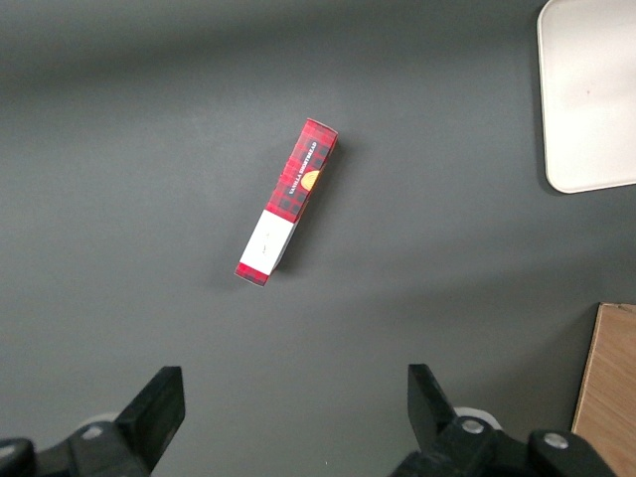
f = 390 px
The distance between the lens and the point at (229,218) is 55 cm.
Of the point at (399,453) and the point at (351,115), the camera is farther from the point at (399,453).
The depth of the point at (51,400) is 60 cm.
The scene depth at the point at (528,150) is 52 cm.
Seen from the camera, the point at (130,219) lies at a depth of 55 cm.
Looking through the camera, the point at (263,329) is about 57 cm away.
The distance from the point at (229,218) to the point at (51,400) is 41 cm.
